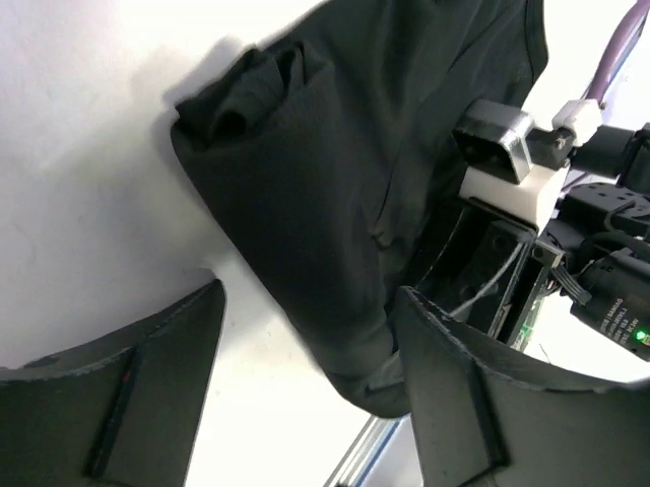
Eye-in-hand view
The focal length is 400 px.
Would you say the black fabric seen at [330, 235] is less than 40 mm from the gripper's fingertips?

Yes.

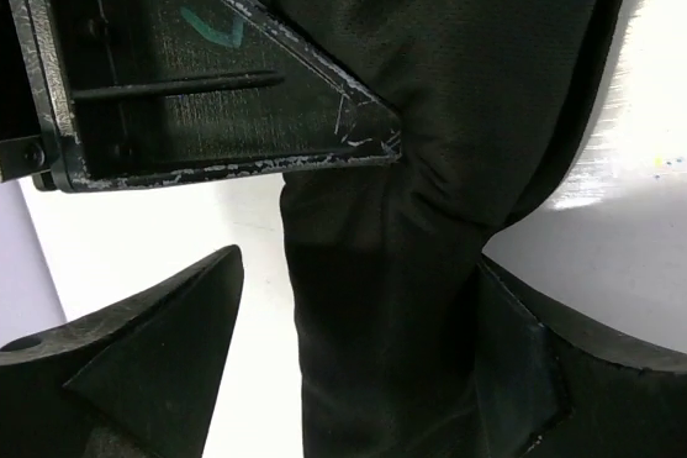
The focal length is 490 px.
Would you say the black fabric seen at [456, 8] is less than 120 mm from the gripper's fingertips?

Yes.

